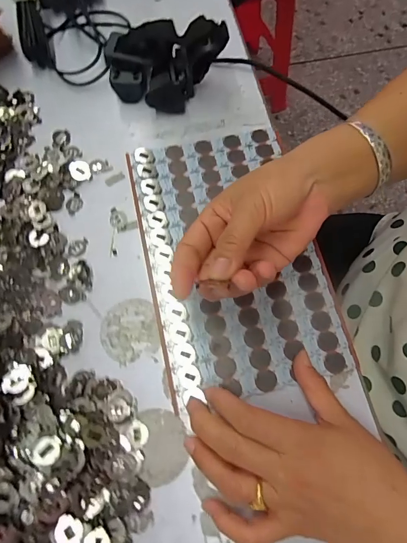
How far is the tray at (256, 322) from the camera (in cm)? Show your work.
Opposite edges: (211, 137), (260, 399)
Actual span ≈ 24.6 cm
Apparent span = √((260 − 211)² + (399 − 137)²) = 267 px
Focal length ≈ 370 px
Distance = focal length × actual span / apparent span = 370 × 24.6 / 267 = 34.1 cm
